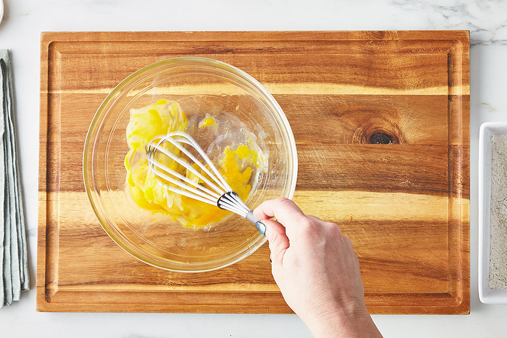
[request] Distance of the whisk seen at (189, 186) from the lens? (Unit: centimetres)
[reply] About 51.9 cm from the camera.
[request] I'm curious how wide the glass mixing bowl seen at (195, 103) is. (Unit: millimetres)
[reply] roughly 226 mm
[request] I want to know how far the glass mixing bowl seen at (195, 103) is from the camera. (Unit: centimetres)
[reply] Close to 55.8 cm.
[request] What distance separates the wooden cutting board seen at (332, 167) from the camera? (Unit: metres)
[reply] About 0.590 m.
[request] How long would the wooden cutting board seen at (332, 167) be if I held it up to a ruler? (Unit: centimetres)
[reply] Best guess, 49.6 cm.
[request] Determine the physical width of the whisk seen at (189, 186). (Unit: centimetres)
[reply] Approximately 4.7 cm.
